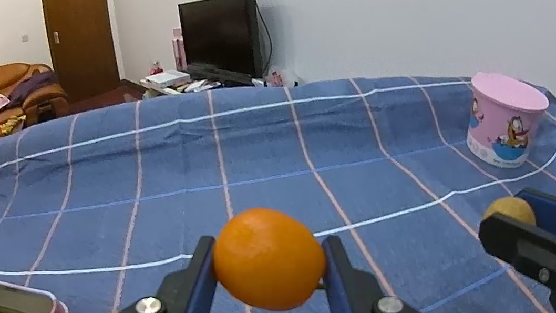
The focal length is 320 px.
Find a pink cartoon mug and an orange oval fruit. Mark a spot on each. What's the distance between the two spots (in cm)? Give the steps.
Pink cartoon mug: at (507, 109), depth ≈ 26.2 cm
Orange oval fruit: at (268, 259), depth ≈ 9.5 cm
Difference across the image ≈ 26.2 cm
Depth difference = 26.2 − 9.5 = 16.7 cm
Straight-line distance = √(difference across the image² + depth difference²) = √(26.2² + 16.7²) = 31.1 cm
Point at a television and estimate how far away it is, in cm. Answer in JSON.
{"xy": [221, 38], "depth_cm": 167.2}
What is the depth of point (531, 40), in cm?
65.7
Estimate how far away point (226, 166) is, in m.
0.33
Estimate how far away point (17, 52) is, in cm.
284.7
